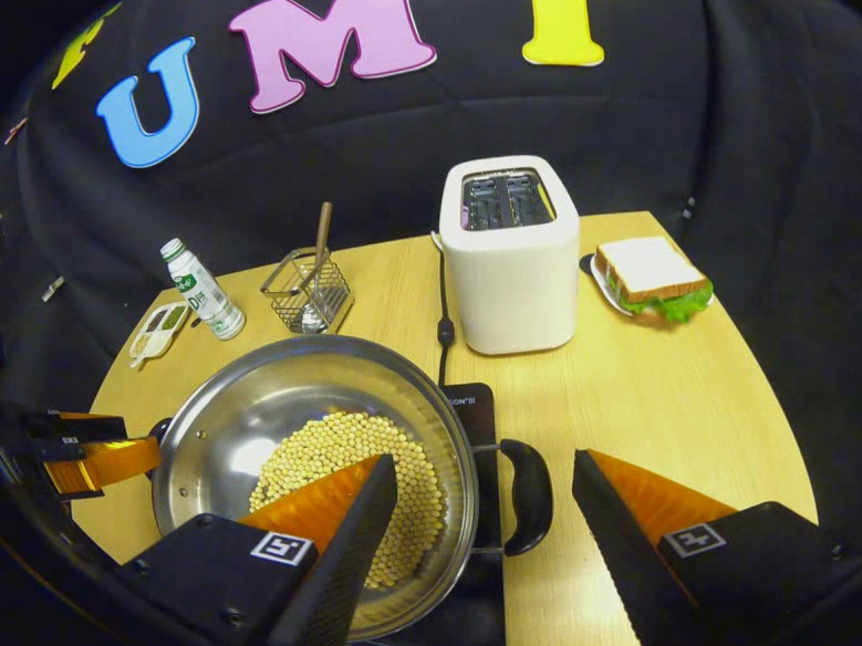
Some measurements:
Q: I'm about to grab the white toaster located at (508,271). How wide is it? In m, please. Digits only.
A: 0.113
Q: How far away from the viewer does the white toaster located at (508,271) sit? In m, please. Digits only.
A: 0.297
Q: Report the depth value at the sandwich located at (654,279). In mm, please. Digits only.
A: 361
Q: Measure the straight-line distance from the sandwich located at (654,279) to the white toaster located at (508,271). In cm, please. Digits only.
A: 18.1
